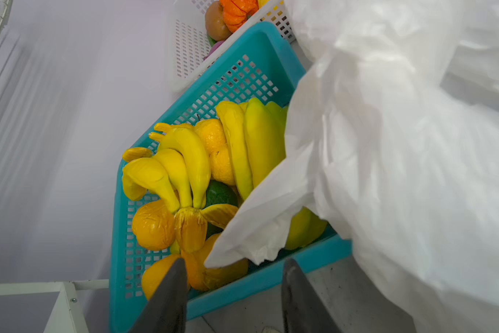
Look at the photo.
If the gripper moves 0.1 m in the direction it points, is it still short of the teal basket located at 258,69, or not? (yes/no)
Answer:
Yes.
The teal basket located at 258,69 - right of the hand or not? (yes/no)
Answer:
Yes.
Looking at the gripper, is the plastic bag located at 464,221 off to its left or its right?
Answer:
Pretty sure it's right.
